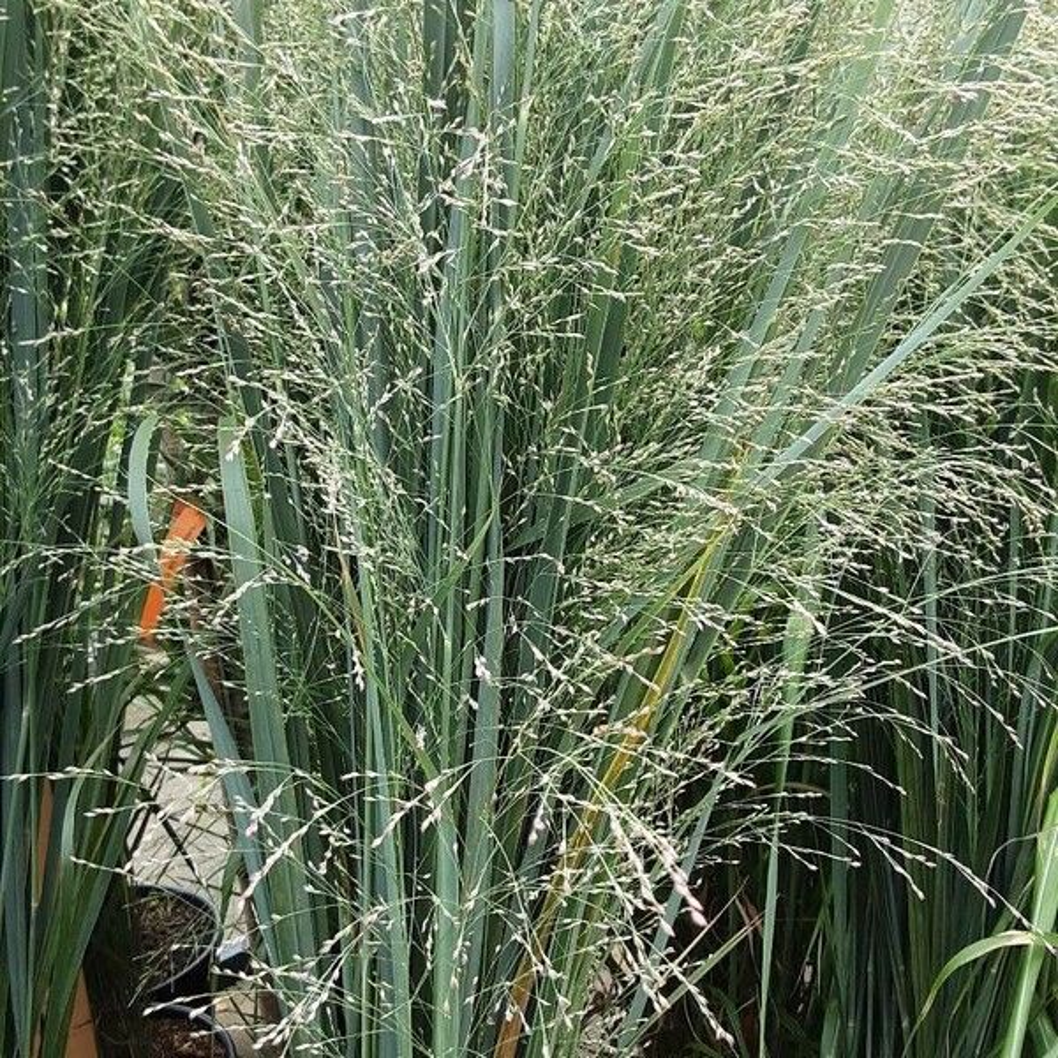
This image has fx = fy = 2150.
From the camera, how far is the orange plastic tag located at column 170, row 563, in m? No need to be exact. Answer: ~1.66 metres
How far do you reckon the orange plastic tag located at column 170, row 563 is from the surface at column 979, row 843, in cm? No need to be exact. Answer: ~71 centimetres
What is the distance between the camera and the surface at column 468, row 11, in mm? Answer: ~1513 millimetres
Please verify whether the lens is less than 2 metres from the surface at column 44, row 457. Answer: yes
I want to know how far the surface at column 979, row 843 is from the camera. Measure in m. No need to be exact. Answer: ~1.81 metres
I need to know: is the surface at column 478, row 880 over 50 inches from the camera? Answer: yes
